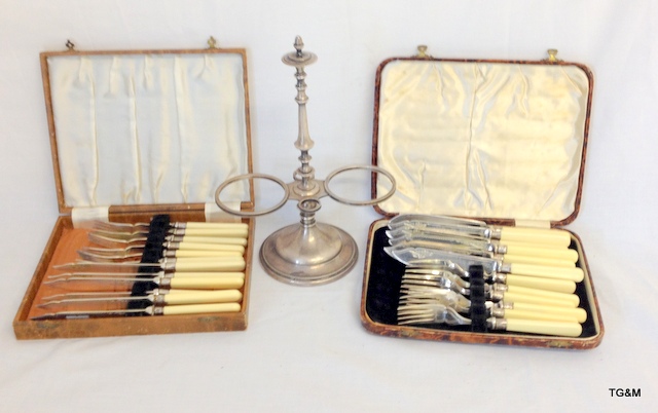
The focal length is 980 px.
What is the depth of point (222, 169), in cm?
105.8
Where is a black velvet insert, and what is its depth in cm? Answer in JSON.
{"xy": [150, 259], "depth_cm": 98.0}
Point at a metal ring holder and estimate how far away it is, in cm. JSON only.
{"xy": [307, 235], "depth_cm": 100.0}
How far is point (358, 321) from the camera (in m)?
0.947
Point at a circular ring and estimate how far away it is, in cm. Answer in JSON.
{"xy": [253, 212], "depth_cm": 94.3}
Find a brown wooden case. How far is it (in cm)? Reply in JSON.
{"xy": [441, 162], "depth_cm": 104.9}
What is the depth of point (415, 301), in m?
0.938
